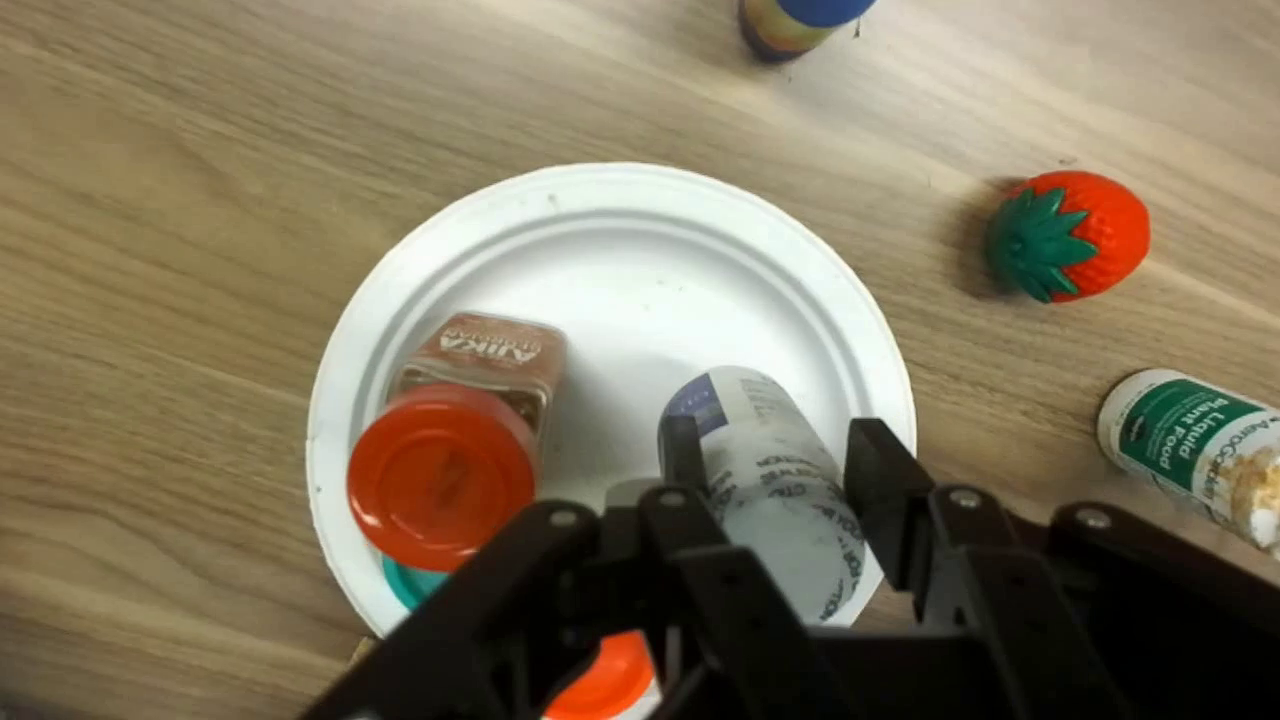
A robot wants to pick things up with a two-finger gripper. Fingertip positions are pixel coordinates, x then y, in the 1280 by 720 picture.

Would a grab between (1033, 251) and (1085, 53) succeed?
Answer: No

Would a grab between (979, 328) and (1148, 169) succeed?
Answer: Yes

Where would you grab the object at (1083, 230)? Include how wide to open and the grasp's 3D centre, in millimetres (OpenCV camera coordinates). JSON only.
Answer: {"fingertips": [[1019, 325], [1069, 137]], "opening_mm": 64, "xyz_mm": [138, -45, 253]}

